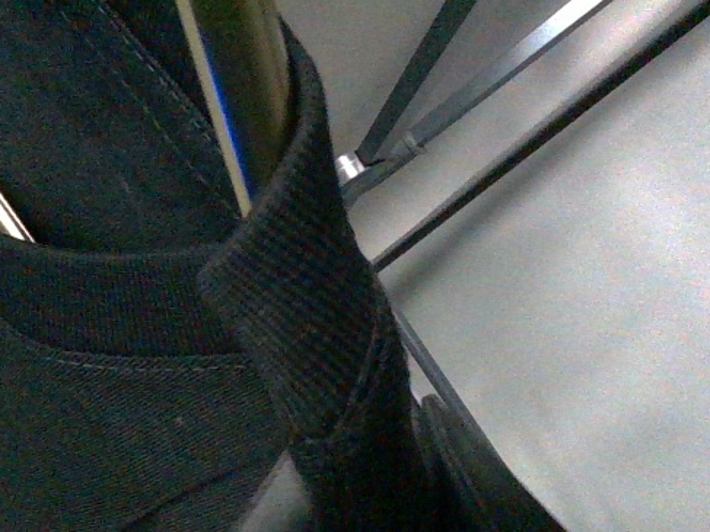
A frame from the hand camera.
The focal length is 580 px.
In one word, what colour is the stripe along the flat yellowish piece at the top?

Blue

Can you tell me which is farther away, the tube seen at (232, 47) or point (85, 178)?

point (85, 178)

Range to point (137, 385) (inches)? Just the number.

4.4

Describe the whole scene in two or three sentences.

Dark fabric with visible stitching and a ribbed band fills the left and lower part of the view, with a flat yellowish piece tucked against it at the top. Behind it are several slanting metal bars and a plain pale surface on the right.

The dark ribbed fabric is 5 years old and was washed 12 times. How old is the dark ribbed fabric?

The dark ribbed fabric is 5 years old.

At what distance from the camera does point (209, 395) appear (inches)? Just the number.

4.3

